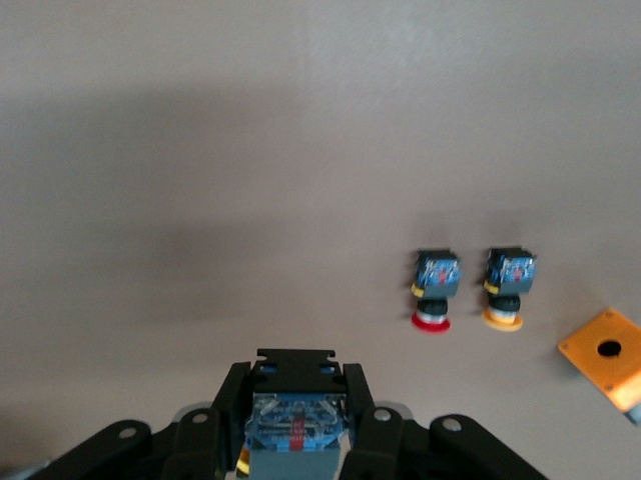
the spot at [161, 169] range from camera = 32 cm
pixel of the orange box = [606, 354]
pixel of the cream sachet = not in view
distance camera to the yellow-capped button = 38 cm
